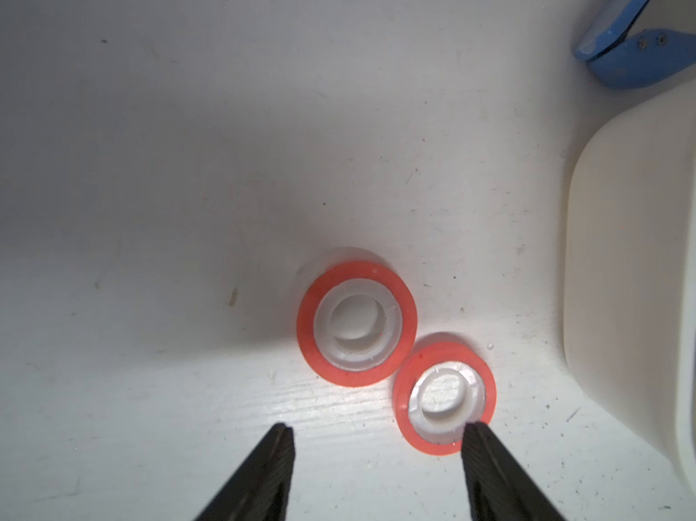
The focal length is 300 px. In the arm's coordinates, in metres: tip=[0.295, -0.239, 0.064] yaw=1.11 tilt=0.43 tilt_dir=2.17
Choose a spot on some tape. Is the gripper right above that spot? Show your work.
Tape: pixel (356, 322)
Where the gripper would land: (360, 372)
Error right in the picture: about 0.000 m
Error up in the picture: about 0.020 m
Picture right, in the arm's axes = (cos(yaw), sin(yaw)) = (cos(1.11), sin(1.11)) = (0.445, 0.896)
Picture up, in the arm's axes = (-sin(yaw), cos(yaw)) = (-0.896, 0.445)
Move = error right * picture right + error up * picture up = 0.000 * (0.445, 0.896) + 0.020 * (-0.896, 0.445) = (-0.018, 0.009) m
Goal = tip + move = (0.295, -0.239) + (-0.018, 0.009) = (0.277, -0.230) m
Length of the move = sqrt((-0.018)^2 + 0.009^2) = 0.02012 m
Lined up (within 0.02 m)? 0.02012 >= 0.02, so no
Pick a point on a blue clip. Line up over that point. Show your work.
Blue clip: pixel (629, 62)
Where the gripper would land: (360, 372)
Error right in the picture: about 0.121 m
Error up in the picture: about 0.129 m
Picture right, in the arm's axes = (cos(yaw), sin(yaw)) = (cos(1.11), sin(1.11)) = (0.445, 0.896)
Picture up, in the arm's axes = (-sin(yaw), cos(yaw)) = (-0.896, 0.445)
Move = error right * picture right + error up * picture up = 0.121 * (0.445, 0.896) + 0.129 * (-0.896, 0.445) = (-0.062, 0.166) m
Goal = tip + move = (0.295, -0.239) + (-0.062, 0.166) = (0.233, -0.073) m
Length of the move = sqrt((-0.062)^2 + 0.166^2) = 0.177 m
Lined up before the move (within 0.02 m)? 0.177 >= 0.02, so no
